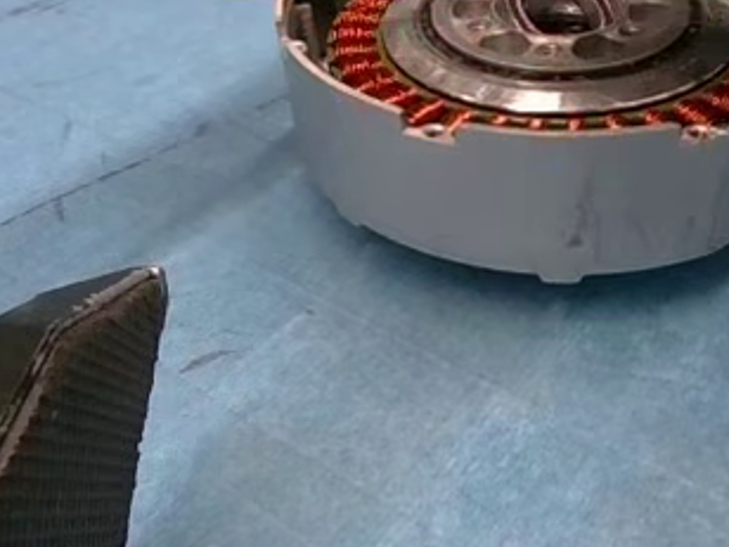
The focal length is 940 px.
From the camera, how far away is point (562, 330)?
137mm

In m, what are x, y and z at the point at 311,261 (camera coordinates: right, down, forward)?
(-0.009, -0.002, 0.155)

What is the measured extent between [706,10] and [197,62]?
0.380ft

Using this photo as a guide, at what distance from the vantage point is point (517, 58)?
13.9 cm

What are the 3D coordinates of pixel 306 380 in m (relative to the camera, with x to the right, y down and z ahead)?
(-0.008, 0.015, 0.134)

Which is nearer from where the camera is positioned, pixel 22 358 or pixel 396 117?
pixel 22 358

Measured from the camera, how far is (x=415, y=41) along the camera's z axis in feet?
0.478

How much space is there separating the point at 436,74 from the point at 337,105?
0.018 metres

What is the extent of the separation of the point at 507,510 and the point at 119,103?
13.1 cm

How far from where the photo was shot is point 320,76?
13.1 centimetres

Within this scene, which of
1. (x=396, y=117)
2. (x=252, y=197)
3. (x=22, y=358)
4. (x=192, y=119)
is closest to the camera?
(x=22, y=358)

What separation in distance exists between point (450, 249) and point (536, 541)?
42 millimetres

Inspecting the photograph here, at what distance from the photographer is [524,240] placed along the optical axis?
12.7 centimetres

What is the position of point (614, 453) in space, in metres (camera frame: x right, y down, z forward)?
(0.032, 0.023, 0.118)

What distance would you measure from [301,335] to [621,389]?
0.155ft

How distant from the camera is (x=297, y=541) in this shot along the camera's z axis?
114mm

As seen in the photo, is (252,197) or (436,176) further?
(252,197)

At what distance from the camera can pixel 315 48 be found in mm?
159

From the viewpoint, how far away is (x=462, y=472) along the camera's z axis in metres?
0.119

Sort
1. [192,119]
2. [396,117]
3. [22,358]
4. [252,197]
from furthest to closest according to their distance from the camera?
[192,119] > [252,197] > [396,117] > [22,358]

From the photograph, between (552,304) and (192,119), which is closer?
(552,304)

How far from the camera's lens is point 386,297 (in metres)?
0.146

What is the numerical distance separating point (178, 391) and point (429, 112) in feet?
0.175
